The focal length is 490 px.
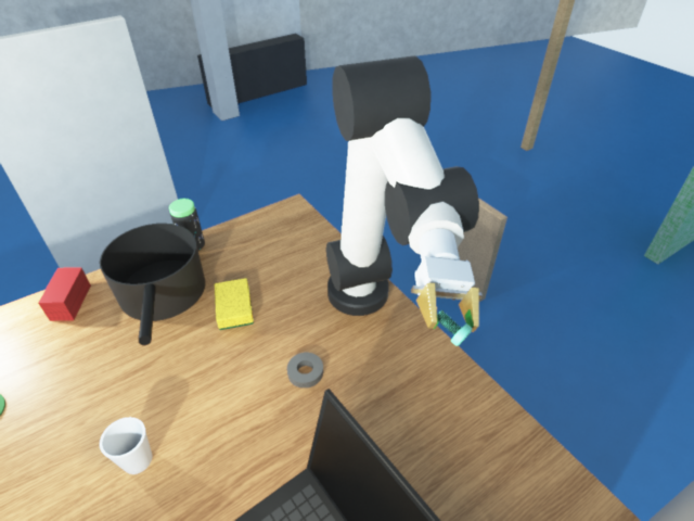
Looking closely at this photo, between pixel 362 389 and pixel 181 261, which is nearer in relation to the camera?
pixel 362 389

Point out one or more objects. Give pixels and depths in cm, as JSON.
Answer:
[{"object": "cup", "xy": [126, 441], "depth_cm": 82.1}, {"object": "block", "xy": [65, 294], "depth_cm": 103.3}, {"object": "pot", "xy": [150, 264], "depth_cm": 117.9}, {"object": "sponge", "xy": [233, 304], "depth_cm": 104.4}]

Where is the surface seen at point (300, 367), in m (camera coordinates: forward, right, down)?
(0.964, -0.091, 0.212)

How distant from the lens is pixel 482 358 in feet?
6.361

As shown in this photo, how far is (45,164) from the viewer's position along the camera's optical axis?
190.1cm

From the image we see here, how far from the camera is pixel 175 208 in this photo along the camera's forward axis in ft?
3.729

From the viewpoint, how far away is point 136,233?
111.3 cm

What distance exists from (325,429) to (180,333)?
0.453 m

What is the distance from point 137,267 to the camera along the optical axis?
3.799 ft

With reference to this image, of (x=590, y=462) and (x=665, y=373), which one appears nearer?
(x=590, y=462)

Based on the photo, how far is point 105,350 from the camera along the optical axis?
998 millimetres

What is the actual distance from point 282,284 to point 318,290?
0.282ft

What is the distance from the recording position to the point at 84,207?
6.846ft

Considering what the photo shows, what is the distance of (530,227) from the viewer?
2545mm

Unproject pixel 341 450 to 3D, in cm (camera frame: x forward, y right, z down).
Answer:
(70.2, -0.9, 27.5)

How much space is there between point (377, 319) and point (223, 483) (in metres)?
0.441

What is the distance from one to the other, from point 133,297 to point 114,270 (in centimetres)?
13.3

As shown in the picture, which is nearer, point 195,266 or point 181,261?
point 195,266
